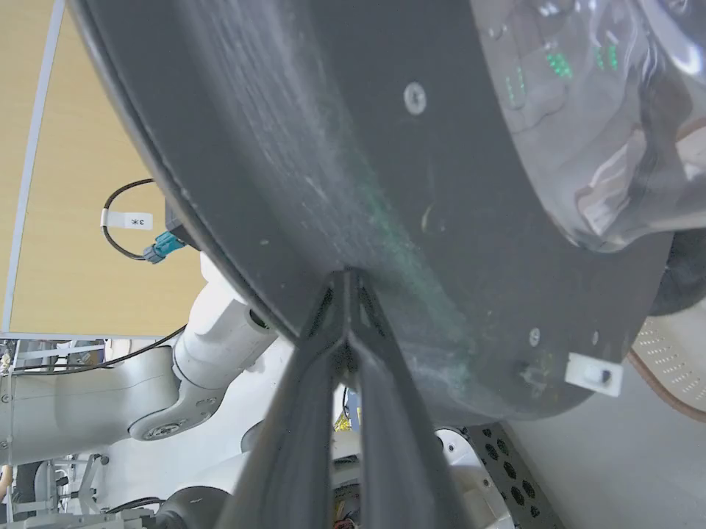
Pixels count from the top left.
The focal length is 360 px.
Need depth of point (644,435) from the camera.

About 0.481 m

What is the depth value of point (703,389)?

About 0.434 m

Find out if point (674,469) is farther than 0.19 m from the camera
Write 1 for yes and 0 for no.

1

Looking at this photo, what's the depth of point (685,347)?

About 0.469 m

